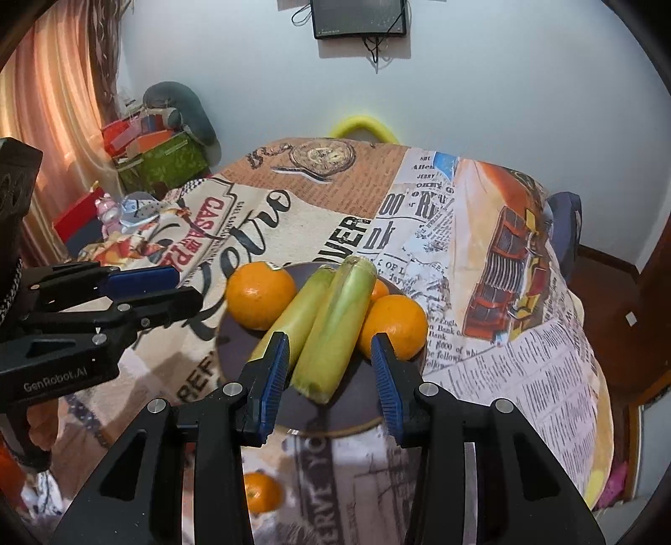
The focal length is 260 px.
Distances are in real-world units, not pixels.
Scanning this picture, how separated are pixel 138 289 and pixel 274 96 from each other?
1.333m

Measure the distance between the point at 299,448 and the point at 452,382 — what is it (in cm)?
14.0

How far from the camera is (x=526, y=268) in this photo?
271mm

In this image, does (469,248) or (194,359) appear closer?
(194,359)

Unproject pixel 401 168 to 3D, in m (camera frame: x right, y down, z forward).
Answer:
(0.139, -0.207, 0.447)

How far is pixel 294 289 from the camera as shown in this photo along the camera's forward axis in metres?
0.240

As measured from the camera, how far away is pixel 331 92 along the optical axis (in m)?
0.998

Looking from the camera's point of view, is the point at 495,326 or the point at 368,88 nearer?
the point at 495,326

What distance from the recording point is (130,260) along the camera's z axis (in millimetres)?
308

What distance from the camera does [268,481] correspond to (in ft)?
0.449

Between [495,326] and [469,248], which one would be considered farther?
[469,248]

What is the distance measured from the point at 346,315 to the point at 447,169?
1.215 ft

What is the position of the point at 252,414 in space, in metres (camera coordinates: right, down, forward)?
(-0.023, 0.042, 0.070)

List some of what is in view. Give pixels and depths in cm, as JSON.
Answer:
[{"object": "dark plate", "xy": [235, 352], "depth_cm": 21.9}, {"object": "large orange", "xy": [260, 294], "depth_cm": 21.9}, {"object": "small orange fruit", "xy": [262, 493], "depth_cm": 12.7}]

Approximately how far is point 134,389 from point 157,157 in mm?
1373

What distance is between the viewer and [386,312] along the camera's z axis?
20.5 centimetres

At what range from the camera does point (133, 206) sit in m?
0.555

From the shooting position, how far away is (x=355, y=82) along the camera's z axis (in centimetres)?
93.4
